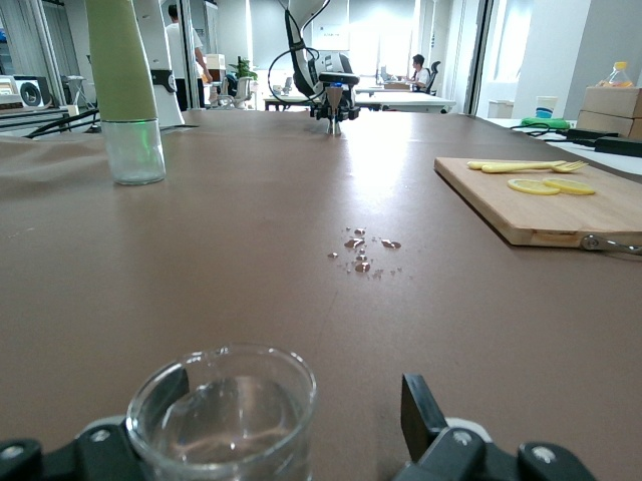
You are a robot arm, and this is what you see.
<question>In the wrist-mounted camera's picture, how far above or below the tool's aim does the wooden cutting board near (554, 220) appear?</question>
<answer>up by 56mm</answer>
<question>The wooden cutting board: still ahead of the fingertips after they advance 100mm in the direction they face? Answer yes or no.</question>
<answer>yes</answer>
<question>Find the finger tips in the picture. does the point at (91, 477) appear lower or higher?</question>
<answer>lower</answer>
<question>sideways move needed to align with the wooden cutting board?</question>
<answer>right by 230mm</answer>
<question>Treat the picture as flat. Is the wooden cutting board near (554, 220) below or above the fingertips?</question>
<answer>above</answer>
